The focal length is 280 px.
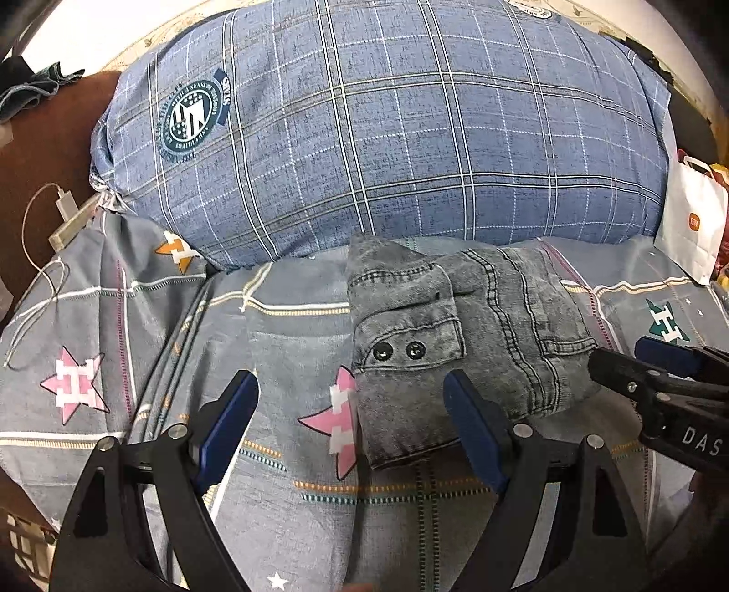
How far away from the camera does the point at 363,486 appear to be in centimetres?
17.0

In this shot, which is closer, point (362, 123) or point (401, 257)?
point (401, 257)

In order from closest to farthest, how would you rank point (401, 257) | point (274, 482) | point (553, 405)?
1. point (553, 405)
2. point (274, 482)
3. point (401, 257)

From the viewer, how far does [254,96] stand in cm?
29.6

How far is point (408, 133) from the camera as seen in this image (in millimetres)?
316

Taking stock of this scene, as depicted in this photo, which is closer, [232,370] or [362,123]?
[232,370]

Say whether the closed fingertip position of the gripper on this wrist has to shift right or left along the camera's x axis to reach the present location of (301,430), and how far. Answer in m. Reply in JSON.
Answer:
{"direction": "left", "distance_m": 0.042}

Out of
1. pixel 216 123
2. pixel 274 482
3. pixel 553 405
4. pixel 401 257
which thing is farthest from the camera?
pixel 216 123

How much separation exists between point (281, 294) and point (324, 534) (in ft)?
0.843

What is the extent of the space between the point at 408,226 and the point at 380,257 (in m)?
0.176

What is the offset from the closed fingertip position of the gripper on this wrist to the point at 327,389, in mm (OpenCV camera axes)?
(-22, 43, 95)

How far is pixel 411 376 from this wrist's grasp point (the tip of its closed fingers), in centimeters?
5.3

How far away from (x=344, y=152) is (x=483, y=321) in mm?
271

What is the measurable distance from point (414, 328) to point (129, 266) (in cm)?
40.5

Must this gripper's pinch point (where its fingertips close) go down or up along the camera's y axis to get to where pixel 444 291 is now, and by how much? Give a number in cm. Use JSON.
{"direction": "up", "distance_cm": 3.9}

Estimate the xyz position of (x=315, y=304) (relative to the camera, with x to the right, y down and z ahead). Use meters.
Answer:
(-0.044, 0.009, 0.308)

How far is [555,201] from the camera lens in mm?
340

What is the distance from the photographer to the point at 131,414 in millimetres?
210

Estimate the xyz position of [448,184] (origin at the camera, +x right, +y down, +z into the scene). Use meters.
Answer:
(0.127, -0.152, 0.346)

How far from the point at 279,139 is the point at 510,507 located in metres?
0.404

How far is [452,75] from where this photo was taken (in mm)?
276

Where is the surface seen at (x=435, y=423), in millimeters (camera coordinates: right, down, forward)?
(47, 74, 148)

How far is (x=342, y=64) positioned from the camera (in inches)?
10.94

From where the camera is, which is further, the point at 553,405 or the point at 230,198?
the point at 230,198

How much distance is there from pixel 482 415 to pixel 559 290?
7.99 inches

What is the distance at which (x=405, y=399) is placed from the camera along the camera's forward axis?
160 millimetres

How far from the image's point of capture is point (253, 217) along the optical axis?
372 mm
